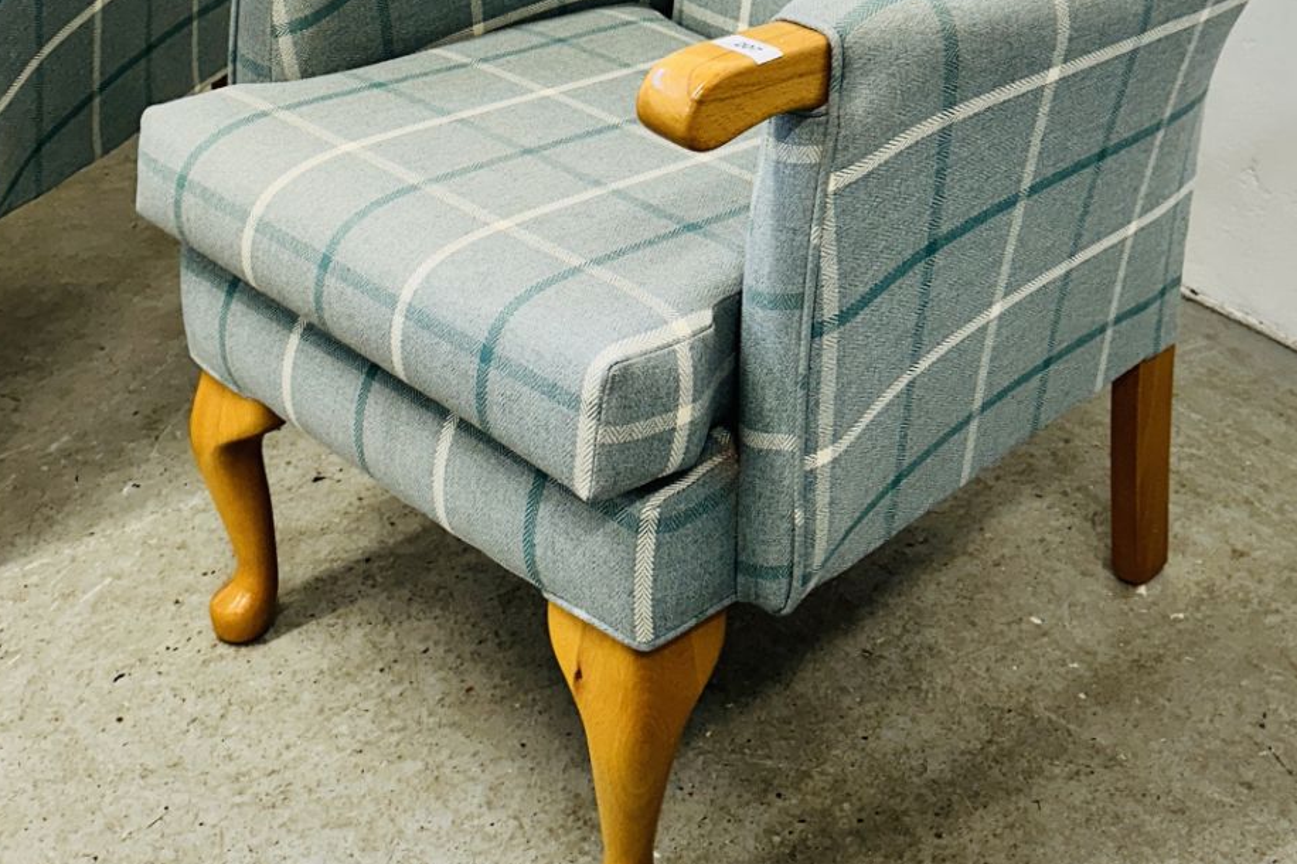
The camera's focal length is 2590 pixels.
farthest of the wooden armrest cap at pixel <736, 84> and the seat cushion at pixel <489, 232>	seat cushion
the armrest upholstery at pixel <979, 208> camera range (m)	1.6
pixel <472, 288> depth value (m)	1.5
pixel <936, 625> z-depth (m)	1.9
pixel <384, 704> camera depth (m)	1.8
